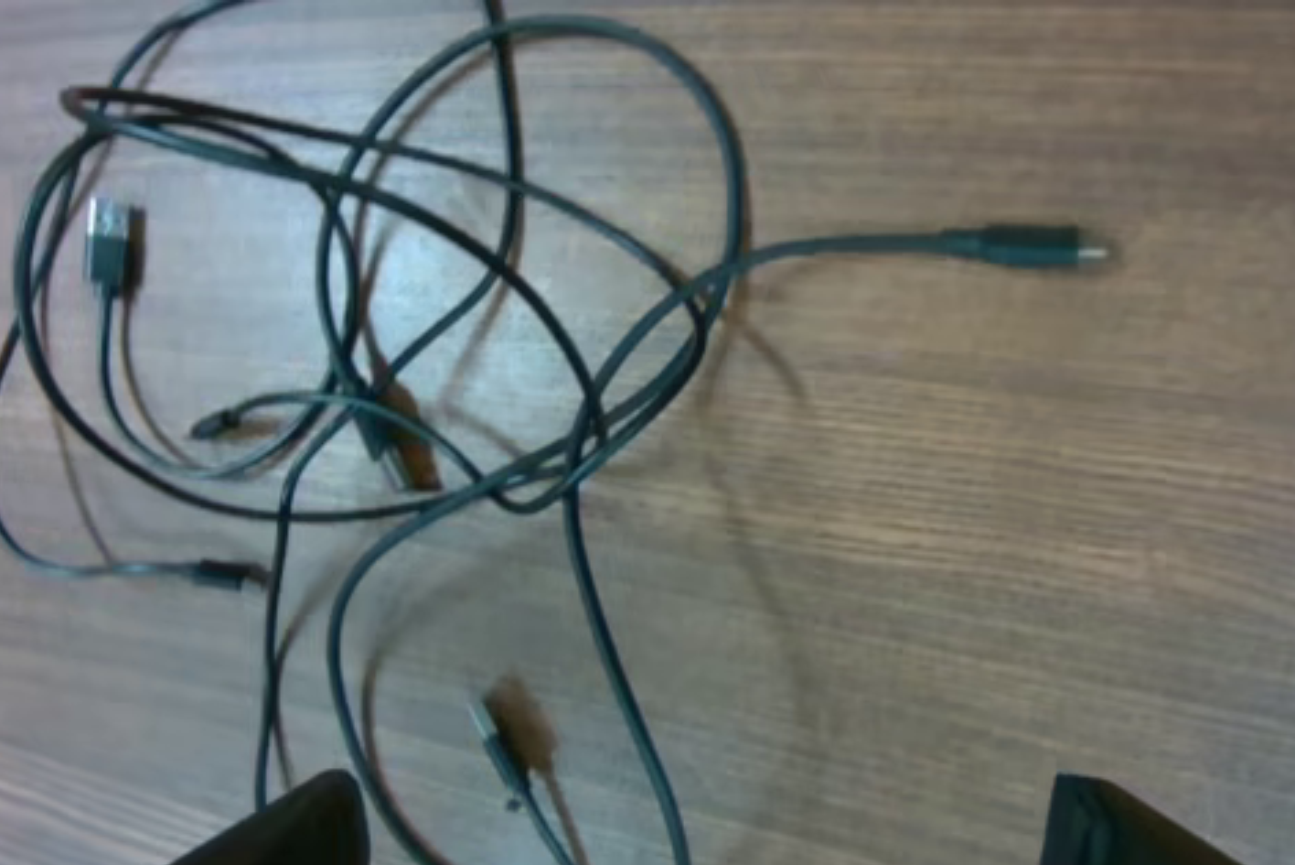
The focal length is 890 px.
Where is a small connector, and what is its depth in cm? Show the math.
Location: (108, 215)
Endpoints: (106, 292), (110, 201)
Size in the image = √((110 − 106)² + (292 − 201)²) = 91 px
Physical size ≈ 3.3 cm
Depth = focal length × physical size ÷ size in the image = 890 × 3.3 ÷ 91 = 32.3 cm
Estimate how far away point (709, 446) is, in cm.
26.1
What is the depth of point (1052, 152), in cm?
23.2
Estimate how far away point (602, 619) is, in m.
0.273
